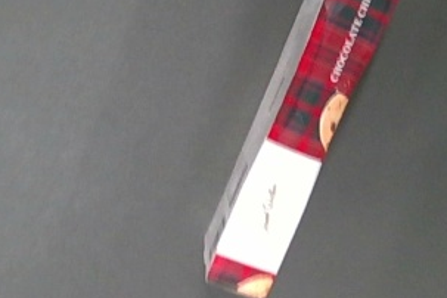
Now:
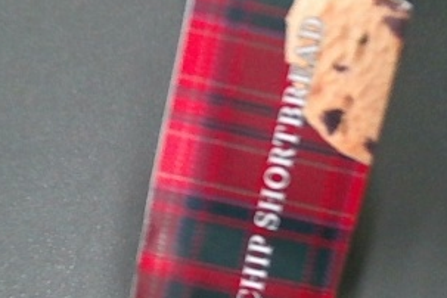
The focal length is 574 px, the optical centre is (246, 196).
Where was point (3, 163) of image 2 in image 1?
out of view
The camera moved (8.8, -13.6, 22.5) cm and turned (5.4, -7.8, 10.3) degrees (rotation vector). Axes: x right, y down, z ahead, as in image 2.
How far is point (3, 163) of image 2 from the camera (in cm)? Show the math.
Match in image 1: out of view, so can't triangulate
Depth by eye: about 18.6 cm
